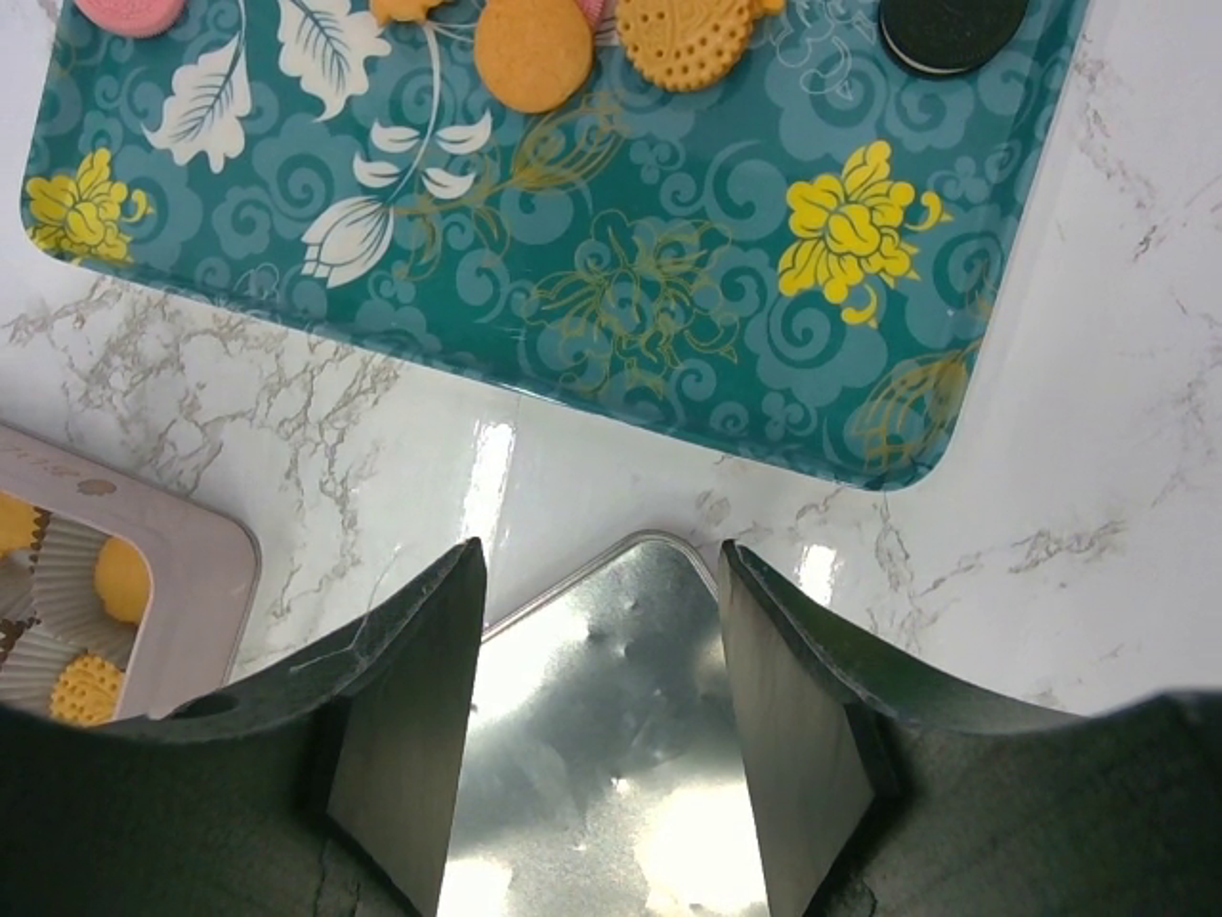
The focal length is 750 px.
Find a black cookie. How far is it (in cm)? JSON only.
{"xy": [936, 37], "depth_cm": 24.9}
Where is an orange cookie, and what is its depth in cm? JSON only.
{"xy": [684, 42], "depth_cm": 25.6}
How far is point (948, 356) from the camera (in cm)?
25.7
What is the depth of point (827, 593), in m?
0.271
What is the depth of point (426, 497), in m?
0.296
